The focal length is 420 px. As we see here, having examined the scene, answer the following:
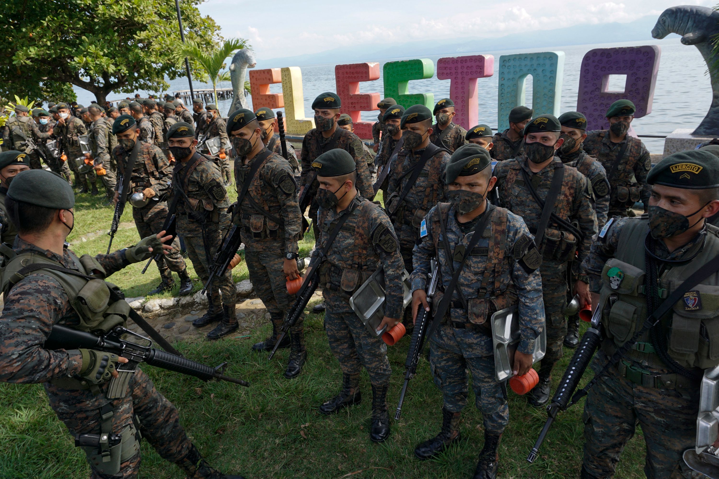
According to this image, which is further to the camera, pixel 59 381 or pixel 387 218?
pixel 387 218

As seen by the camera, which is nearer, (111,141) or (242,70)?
(111,141)

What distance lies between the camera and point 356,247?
344cm

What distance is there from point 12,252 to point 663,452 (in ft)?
12.9

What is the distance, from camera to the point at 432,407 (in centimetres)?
400

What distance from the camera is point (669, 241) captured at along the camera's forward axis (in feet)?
7.79

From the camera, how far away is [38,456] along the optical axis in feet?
12.0

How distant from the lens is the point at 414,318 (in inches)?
134

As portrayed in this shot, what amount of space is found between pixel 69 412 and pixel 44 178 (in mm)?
1389

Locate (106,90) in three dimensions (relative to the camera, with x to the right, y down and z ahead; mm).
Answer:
(-11755, -6910, 19688)

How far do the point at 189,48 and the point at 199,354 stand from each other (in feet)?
47.6

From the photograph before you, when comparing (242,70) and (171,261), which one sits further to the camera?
(242,70)

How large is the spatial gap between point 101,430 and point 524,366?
106 inches

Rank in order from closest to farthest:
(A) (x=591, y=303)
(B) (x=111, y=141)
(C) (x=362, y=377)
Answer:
(A) (x=591, y=303) → (C) (x=362, y=377) → (B) (x=111, y=141)

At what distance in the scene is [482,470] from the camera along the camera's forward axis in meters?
3.18

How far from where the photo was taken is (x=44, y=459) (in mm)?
3648

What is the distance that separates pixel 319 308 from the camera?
5730 mm

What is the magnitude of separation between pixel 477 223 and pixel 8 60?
891 inches

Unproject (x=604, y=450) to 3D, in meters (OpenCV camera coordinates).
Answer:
(1.56, 1.34, 2.70)

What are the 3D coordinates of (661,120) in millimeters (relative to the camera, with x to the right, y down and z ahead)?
(10918, -4318, 15312)

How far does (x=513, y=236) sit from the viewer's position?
9.19ft

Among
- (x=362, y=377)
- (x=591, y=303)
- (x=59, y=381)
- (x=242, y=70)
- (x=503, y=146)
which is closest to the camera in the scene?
(x=59, y=381)

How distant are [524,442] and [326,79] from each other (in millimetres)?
62537
